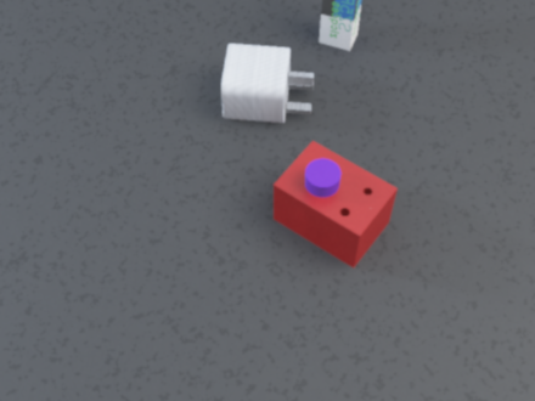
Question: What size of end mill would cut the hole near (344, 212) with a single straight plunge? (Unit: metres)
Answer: 0.006 m

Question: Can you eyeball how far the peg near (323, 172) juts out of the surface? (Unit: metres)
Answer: 0.010 m

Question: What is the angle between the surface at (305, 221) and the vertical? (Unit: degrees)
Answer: 0°

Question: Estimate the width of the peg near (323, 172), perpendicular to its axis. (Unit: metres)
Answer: 0.021 m

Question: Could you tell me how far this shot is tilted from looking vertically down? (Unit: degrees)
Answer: 34°

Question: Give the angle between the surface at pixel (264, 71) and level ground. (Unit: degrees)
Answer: 0°

